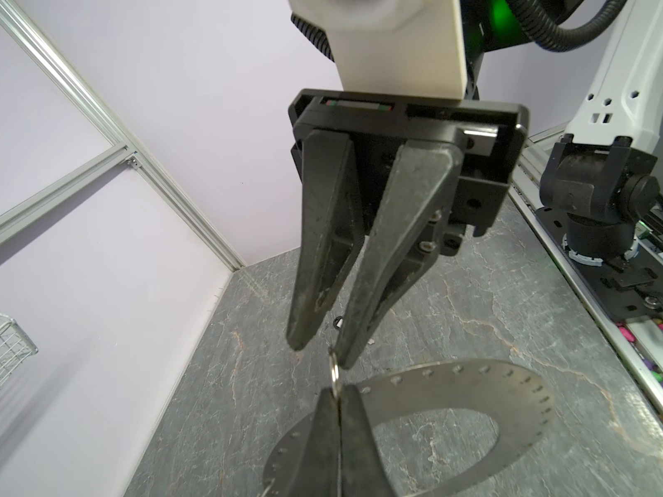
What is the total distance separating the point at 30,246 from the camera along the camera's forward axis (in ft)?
1.58

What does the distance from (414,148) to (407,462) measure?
332mm

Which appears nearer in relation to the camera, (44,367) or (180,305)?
(44,367)

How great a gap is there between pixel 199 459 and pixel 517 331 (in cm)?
49.7

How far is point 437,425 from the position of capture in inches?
12.58

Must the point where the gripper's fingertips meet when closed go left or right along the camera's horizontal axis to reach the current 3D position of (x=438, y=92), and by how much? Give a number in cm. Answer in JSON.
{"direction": "right", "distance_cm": 4.0}

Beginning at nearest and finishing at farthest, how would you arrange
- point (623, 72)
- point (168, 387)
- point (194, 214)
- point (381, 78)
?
point (381, 78)
point (623, 72)
point (168, 387)
point (194, 214)

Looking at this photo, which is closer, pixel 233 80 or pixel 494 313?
pixel 494 313

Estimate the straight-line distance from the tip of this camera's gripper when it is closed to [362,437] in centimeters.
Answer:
2.6

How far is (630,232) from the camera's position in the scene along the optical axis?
0.31 m

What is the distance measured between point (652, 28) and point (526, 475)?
0.39 metres

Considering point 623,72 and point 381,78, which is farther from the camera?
point 623,72

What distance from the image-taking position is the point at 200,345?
66.0cm

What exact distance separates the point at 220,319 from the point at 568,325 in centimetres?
67.2

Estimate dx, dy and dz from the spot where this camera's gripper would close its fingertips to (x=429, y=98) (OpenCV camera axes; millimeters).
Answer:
(38, -104, 12)

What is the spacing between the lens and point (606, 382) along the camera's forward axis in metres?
0.27

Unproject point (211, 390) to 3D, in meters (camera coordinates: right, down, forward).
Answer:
(-0.228, 0.253, 0.537)

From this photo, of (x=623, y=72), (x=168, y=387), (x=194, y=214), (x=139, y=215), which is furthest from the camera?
(x=194, y=214)

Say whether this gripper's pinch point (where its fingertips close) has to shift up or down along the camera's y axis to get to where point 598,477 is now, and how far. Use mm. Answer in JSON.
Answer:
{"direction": "down", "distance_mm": 132}

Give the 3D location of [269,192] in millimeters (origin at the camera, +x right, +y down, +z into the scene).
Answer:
(-160, -136, 725)

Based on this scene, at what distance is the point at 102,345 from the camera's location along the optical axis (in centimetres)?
53.8

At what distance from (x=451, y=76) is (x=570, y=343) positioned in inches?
13.58

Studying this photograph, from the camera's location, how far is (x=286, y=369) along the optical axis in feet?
1.59

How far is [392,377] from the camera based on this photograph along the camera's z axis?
11.1cm

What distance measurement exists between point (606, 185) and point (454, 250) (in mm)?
261

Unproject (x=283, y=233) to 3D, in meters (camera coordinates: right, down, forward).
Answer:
(-0.138, -0.040, 0.806)

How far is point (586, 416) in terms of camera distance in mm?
265
